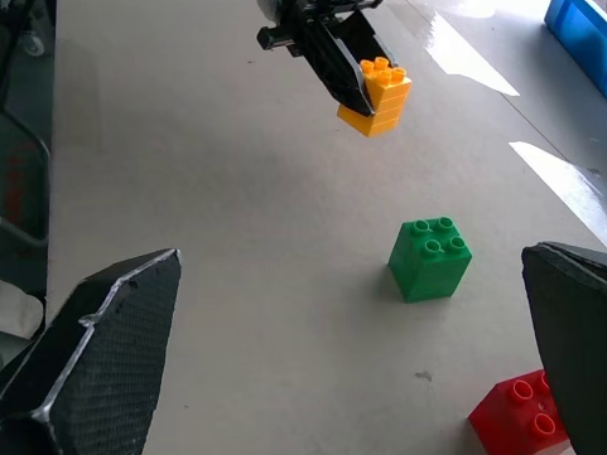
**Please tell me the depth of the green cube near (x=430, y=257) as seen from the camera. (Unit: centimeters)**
~25.4 centimeters.

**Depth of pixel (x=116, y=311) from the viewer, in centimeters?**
~7.3 centimeters.

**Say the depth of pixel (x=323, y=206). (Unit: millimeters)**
~318 millimeters.

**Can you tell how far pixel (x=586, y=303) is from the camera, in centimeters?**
~7.6 centimeters.

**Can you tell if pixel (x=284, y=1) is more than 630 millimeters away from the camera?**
No.

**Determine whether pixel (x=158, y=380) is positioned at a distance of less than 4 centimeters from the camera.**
No.

